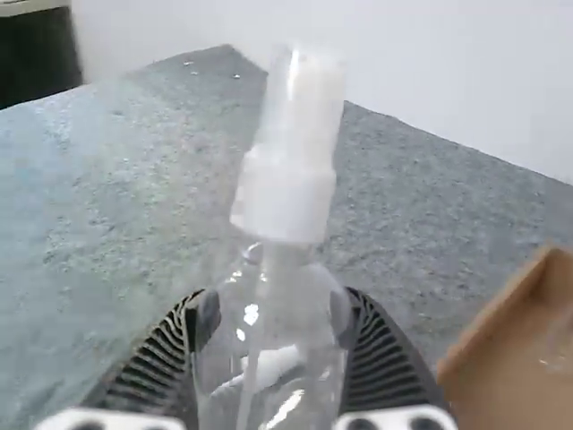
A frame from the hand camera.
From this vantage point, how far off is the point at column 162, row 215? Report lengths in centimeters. The depth is 35.3 cm.
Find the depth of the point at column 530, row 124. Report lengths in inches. Around 18.6 in.
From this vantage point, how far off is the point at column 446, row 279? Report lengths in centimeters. I'd say 34.7 cm.
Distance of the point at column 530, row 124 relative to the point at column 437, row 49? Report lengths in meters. Close to 0.140 m.
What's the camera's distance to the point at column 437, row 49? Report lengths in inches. Its depth is about 19.2 in.
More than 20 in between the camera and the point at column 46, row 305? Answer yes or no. No
